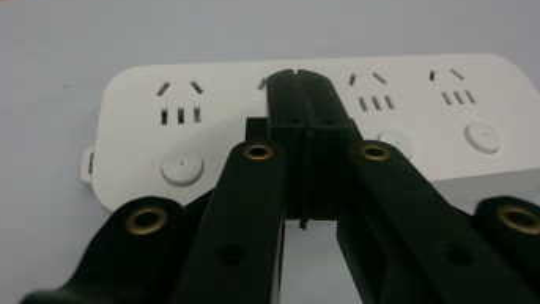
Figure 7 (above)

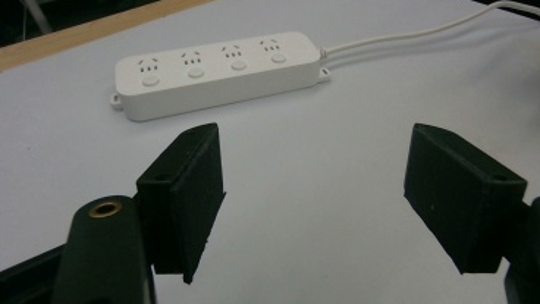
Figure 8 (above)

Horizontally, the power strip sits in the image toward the left.
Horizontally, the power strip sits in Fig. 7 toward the right.
